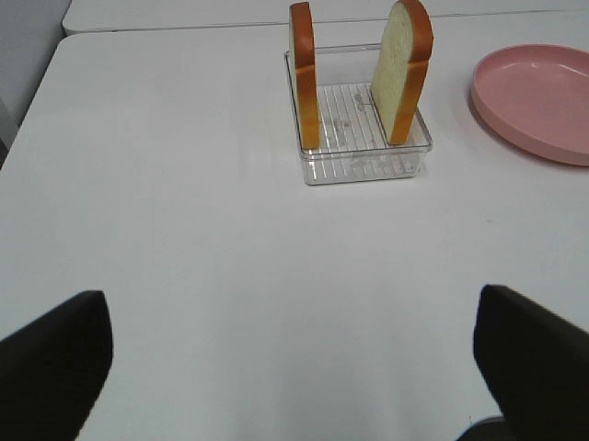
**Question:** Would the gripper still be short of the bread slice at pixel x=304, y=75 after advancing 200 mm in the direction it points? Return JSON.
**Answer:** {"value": true}

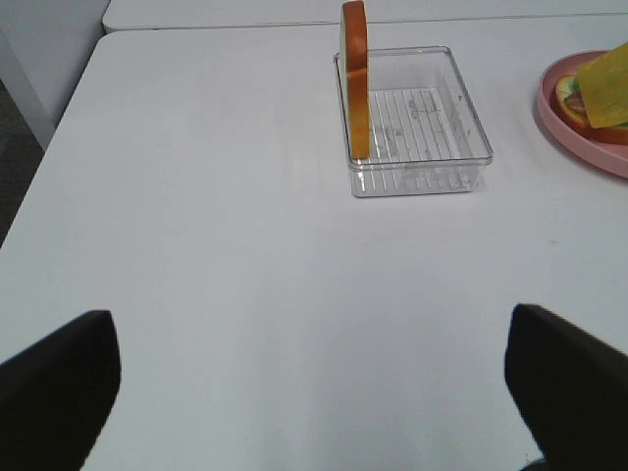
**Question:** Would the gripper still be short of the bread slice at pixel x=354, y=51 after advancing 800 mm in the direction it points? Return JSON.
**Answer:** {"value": false}

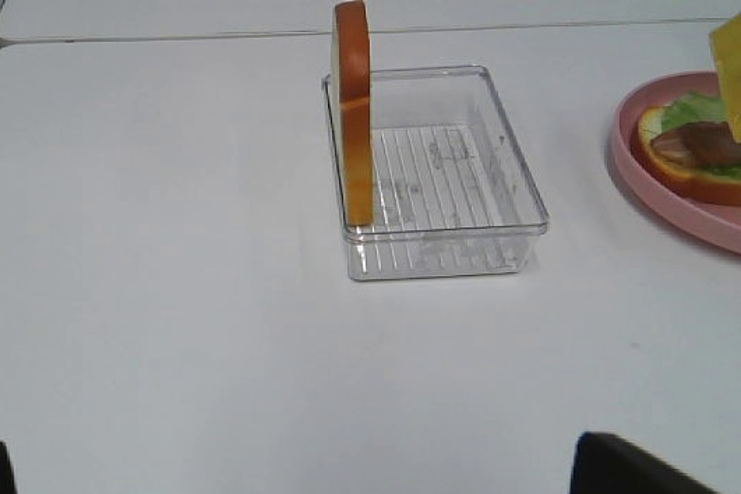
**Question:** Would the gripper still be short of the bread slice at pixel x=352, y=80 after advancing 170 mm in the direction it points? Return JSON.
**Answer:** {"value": true}

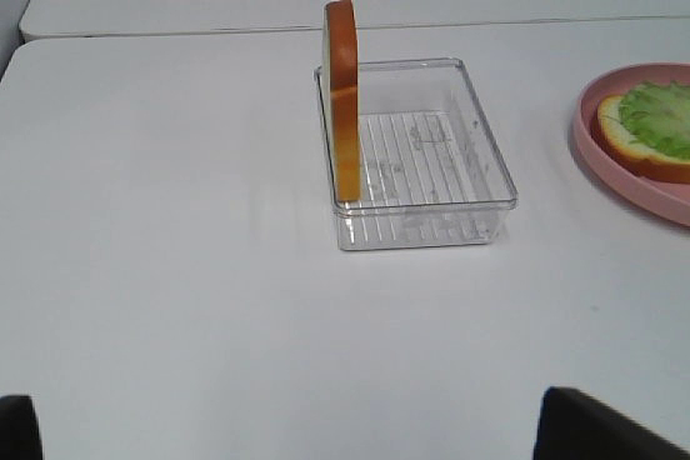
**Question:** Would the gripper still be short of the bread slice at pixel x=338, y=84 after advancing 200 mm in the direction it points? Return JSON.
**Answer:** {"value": true}

